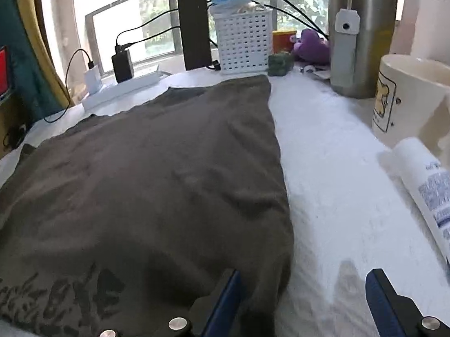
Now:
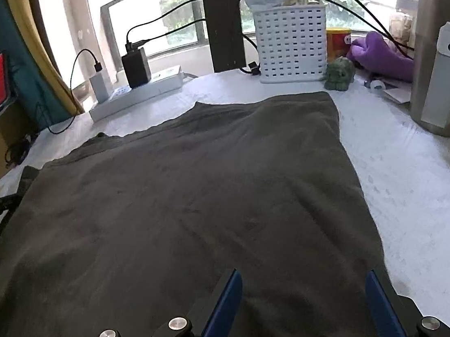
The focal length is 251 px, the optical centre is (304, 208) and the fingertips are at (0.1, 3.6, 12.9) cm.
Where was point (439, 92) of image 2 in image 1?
[341, 62]
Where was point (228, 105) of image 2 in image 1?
[191, 88]
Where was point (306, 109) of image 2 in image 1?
[246, 85]
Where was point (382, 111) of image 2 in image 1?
[309, 86]
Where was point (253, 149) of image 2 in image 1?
[204, 114]
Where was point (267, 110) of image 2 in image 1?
[218, 88]
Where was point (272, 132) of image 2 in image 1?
[219, 102]
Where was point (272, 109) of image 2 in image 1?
[221, 87]
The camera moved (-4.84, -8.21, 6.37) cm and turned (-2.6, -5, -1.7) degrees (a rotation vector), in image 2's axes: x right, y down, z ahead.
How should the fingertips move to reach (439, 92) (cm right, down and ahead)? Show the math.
Match in image 1: (341, 62)
Lens distortion: too large to triangulate
Estimated depth ≈ 18.4 cm
Right of the camera ≈ 12.1 cm
Down from the camera ≈ -10.4 cm
From the fingertips = (right, down, depth) - fingertips = (12.1, -10.4, 18.4) - (0.1, 3.6, 12.9) = (12.0, -14.0, 5.5) cm
Would the fingertips close on that exact spot? no
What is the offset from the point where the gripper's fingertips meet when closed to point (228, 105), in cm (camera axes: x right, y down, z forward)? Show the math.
Match in image 1: (191, 88)
Lens distortion: too large to triangulate
Estimated depth ≈ 26.0 cm
Right of the camera ≈ -8.7 cm
Down from the camera ≈ -11.8 cm
From the fingertips = (right, down, depth) - fingertips = (-8.7, -11.8, 26.0) - (0.1, 3.6, 12.9) = (-8.8, -15.4, 13.1) cm
Would the fingertips close on that exact spot? no
